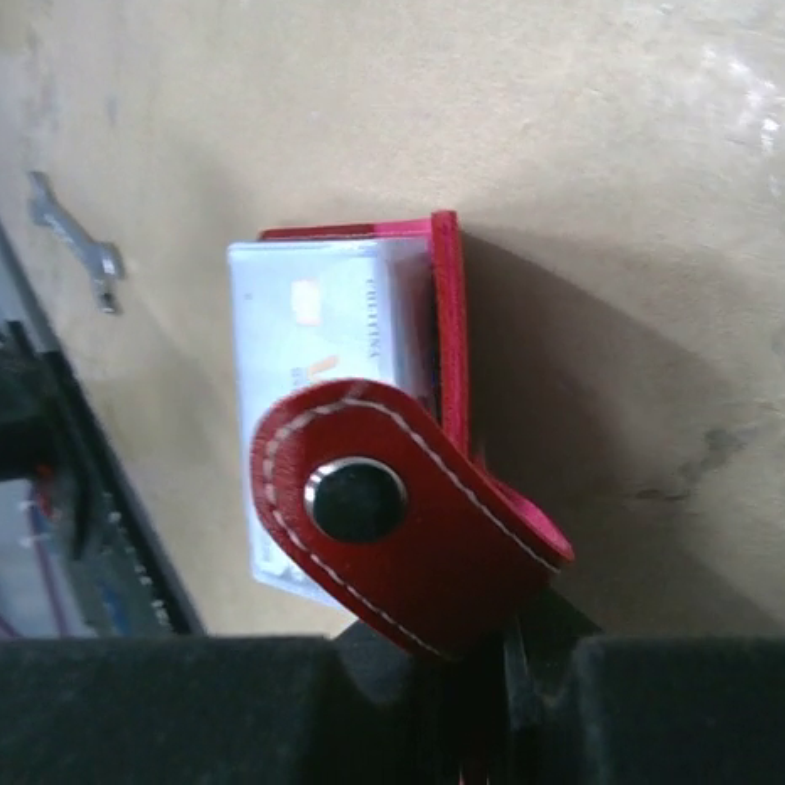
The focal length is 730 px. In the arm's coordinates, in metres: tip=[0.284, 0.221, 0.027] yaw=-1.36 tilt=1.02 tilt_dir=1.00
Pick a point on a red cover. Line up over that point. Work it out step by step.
Red cover: at (433, 583)
Spot straight below the gripper: (548, 546)
Offset right in the image ≈ 0.045 m (measured parallel to the ground, though from here the point appears left of the landing spot)
Offset up in the image ≈ 0.020 m (measured parallel to the ground, though from here the point appears below the landing spot)
Image right, in the arm's axes = (cos(yaw), sin(yaw)) = (cos(-1.36), sin(-1.36)) = (0.209, -0.978)
Image up, in the arm's axes = (-sin(yaw), cos(yaw)) = (0.978, 0.209)
Move = offset right × image right + offset up × image up = 0.045 × (0.209, -0.978) + 0.020 × (0.978, 0.209) = (0.029, -0.040) m
Goal = tip + move = (0.284, 0.221) + (0.029, -0.040) = (0.313, 0.181) m
Length of the move = √(0.029² + (-0.040)²) = 0.049 m
Lined up before moving (within 0.02 m)? 0.049 ≥ 0.02, so no
